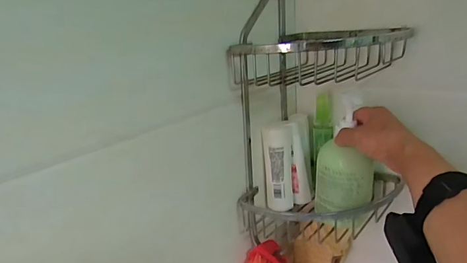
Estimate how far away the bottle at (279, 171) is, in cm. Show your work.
Edge pixels: (275, 122), (282, 211)
Physical size ≈ 14.4 cm
Size in the image = √((282 − 275)² + (211 − 122)²) = 89 px
Focal length ≈ 380 px
Distance from the camera = focal length × physical size ÷ size in the image = 380 × 14.4 ÷ 89 = 61.5 cm
